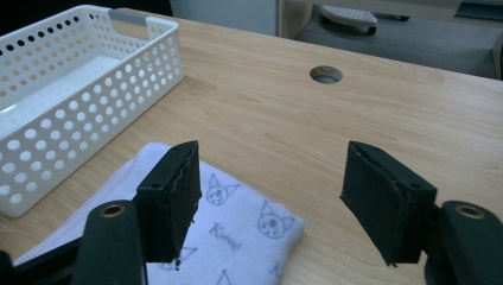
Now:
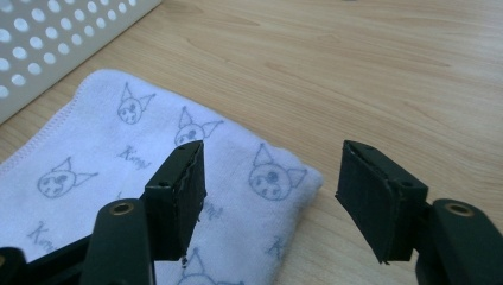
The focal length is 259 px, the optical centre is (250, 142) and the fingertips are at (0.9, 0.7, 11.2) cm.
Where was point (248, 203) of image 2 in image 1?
[257, 240]
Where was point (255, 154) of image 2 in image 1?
[261, 208]
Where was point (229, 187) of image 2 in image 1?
[245, 229]
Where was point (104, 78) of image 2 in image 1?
[154, 150]
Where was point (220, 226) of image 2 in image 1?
[239, 255]
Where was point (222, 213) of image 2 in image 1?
[241, 246]
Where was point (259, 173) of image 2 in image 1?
[264, 221]
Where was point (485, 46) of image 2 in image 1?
[421, 125]
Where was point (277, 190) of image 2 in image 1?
[275, 232]
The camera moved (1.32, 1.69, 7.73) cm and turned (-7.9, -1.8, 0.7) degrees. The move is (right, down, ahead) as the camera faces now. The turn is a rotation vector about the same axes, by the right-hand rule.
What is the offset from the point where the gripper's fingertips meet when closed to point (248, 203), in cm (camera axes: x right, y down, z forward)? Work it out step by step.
Same point in image 1: (257, 240)
Lens distortion: small
Corrected for the turn = (257, 240) rotated by (7.9, 1.8, -0.7) degrees = (266, 201)
Shift in x = 266 - 248 = 18 px
Pixels from centre = 266 - 250 = 16 px
Depth = (focal length · move right - pixels from centre · move ahead) / shift = (259 · 1.32 - 16 · 7.73) / 18 = (341.88 - 123.68) / 18 = 218.2 / 18 = 12.1 cm
Right of the camera = (x - centre x) · depth / focal length = (248 - 250) · 12.1 / 259 = -0.1 cm
Down from the camera = (y - centre y) · depth / focal length = (203 - 142) · 12.1 / 259 = 2.8 cm
Offset = (right, down, depth) - fingertips = (-0.1, 2.8, 12.1) - (0.9, 0.7, 11.2) = (-1.0, 2.1, 0.9) cm
Would the fingertips close on that exact spot? no
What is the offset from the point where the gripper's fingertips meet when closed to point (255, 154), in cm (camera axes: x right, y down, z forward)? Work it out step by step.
Same point in image 1: (261, 208)
Lens distortion: small
Corrected for the turn = (261, 208) rotated by (7.9, 1.8, -0.7) degrees = (269, 171)
Shift in y = 171 - 154 = 17 px
Pixels from centre = 171 - 142 = 29 px
Depth = (focal length · move down - pixels from centre · move ahead) / shift = (259 · 1.69 - 29 · 7.73) / 17 = (437.71 - 224.17) / 17 = 213.54 / 17 = 12.6 cm
Right of the camera = (x - centre x) · depth / focal length = (255 - 250) · 12.6 / 259 = 0.2 cm
Down from the camera = (y - centre y) · depth / focal length = (154 - 142) · 12.6 / 259 = 0.6 cm
Offset = (right, down, depth) - fingertips = (0.2, 0.6, 12.6) - (0.9, 0.7, 11.2) = (-0.7, -0.1, 1.4) cm
Would the fingertips close on that exact spot? maybe
